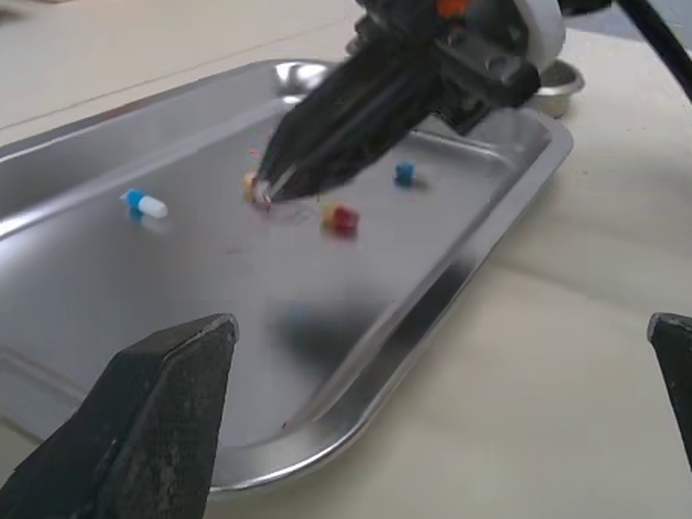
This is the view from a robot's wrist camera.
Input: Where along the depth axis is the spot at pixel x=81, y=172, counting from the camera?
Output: approx. 0.293 metres
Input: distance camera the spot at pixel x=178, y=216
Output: approx. 0.278 metres
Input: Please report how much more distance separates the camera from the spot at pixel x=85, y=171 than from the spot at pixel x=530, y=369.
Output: approx. 0.092 metres
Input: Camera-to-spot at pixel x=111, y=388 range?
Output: approx. 0.070 metres
